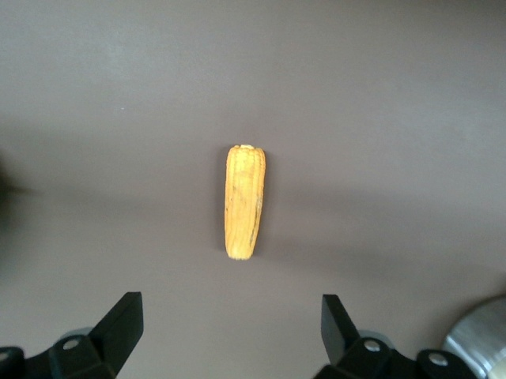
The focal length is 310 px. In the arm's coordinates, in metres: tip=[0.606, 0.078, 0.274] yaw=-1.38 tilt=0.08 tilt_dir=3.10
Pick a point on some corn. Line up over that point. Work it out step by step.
Corn: pixel (245, 159)
Where the gripper would land: (247, 203)
Error right in the picture: about -0.002 m
Error up in the picture: about 0.055 m
Picture right, in the arm's axes = (cos(yaw), sin(yaw)) = (cos(-1.38), sin(-1.38)) = (0.190, -0.982)
Picture up, in the arm's axes = (-sin(yaw), cos(yaw)) = (0.982, 0.190)
Move = error right * picture right + error up * picture up = -0.002 * (0.190, -0.982) + 0.055 * (0.982, 0.190) = (0.054, 0.012) m
New position = tip + move = (0.606, 0.078) + (0.054, 0.012) = (0.660, 0.090) m
Distance to move = sqrt(0.054^2 + 0.012^2) = 0.055 m
Lined up already (within 0.02 m)? 0.055 >= 0.02, so no
